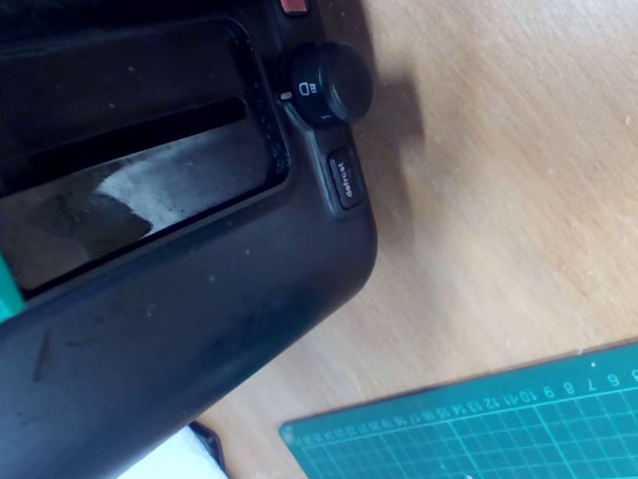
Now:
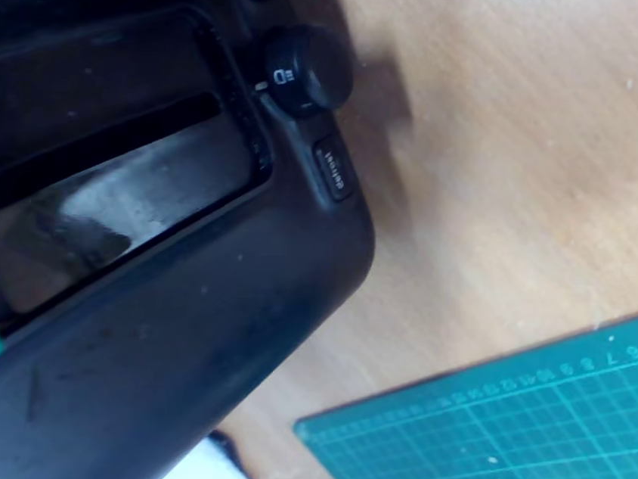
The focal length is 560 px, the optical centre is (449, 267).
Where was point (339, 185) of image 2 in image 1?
[349, 194]
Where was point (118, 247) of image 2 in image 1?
[138, 230]
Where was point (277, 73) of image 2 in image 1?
[302, 85]
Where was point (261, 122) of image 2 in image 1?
[281, 129]
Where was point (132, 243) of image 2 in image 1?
[152, 228]
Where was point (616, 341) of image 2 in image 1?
[597, 368]
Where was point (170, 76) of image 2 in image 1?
[202, 78]
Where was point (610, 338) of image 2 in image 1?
[592, 364]
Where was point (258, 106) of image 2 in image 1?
[281, 114]
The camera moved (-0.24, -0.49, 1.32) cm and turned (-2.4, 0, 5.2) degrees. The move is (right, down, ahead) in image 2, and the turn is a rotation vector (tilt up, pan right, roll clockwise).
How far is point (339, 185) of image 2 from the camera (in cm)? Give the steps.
In image 1: (349, 194)
Lens distortion: small
Corrected for the turn = (349, 194) rotated by (2.4, 0, -5.2) degrees = (341, 179)
Shift in y = 179 - 185 = -6 px, too small to triangulate
Depth ~ 26.9 cm
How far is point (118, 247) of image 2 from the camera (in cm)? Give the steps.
In image 1: (138, 230)
Lens distortion: small
Corrected for the turn = (138, 230) rotated by (2.4, 0, -5.2) degrees = (134, 235)
Shift in x = 134 - 118 = 16 px
Pixels from centre = 134 - 449 = -315 px
Depth = (focal length * move right - pixels from centre * move ahead) / shift = (560 * (-0.24) - (-315) * 1.32) / 16 = (-134.4 - (-415.8)) / 16 = 281.4 / 16 = 17.6 cm
